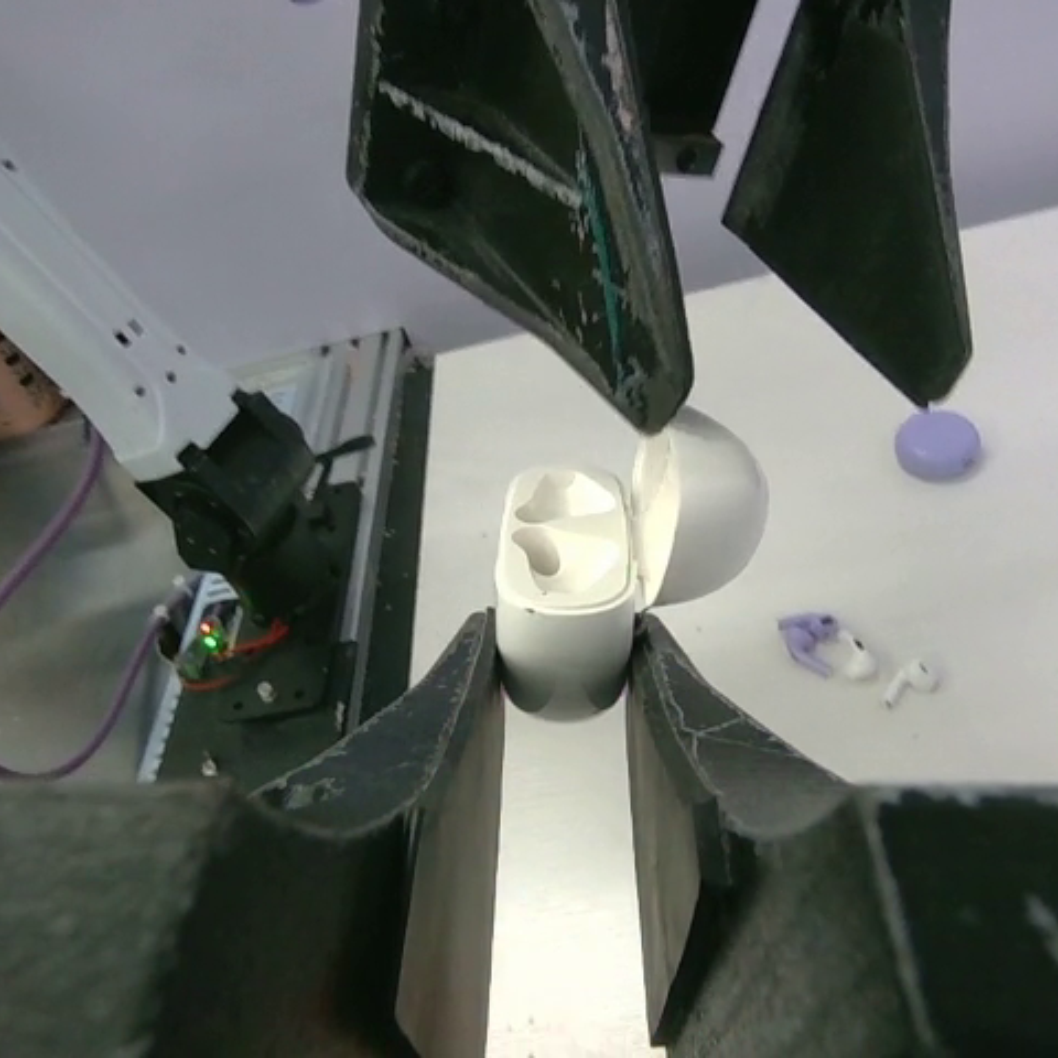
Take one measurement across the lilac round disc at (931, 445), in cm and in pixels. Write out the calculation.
Actual span ≈ 4.8 cm
Edge pixels: (895, 445), (979, 445)
Apparent span = 979 - 895 = 84 px
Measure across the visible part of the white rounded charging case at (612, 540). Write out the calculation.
Actual span ≈ 4.7 cm
Edge pixels: (501, 655), (722, 427)
Apparent span = √((722 - 501)² + (655 - 427)²) = 318 px
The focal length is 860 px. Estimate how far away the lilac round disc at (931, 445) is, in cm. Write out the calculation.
Depth = focal length × actual span / apparent span = 860 × 4.8 / 84 = 49.1 cm
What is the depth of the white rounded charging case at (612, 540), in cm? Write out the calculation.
Depth = focal length × actual span / apparent span = 860 × 4.7 / 318 = 12.7 cm
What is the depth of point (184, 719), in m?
0.526
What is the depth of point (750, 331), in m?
0.666
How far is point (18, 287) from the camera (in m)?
0.391
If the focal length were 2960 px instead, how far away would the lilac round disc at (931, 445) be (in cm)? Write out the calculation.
Depth = focal length × actual span / apparent span = 2960 × 4.8 / 84 = 169.1 cm
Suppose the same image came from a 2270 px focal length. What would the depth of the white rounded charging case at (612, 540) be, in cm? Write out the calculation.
Depth = focal length × actual span / apparent span = 2270 × 4.7 / 318 = 33.6 cm
